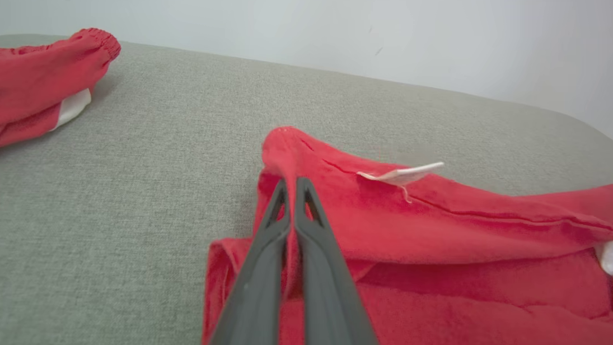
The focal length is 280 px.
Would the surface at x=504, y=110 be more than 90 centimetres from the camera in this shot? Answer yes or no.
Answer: no
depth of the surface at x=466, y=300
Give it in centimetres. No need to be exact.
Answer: approx. 15 centimetres
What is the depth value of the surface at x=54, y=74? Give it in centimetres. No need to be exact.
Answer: approx. 15 centimetres
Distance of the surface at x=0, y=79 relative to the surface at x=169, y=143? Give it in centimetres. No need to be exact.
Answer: approx. 9 centimetres
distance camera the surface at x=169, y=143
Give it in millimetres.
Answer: approx. 181 millimetres
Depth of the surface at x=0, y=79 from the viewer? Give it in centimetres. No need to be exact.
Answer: approx. 12 centimetres
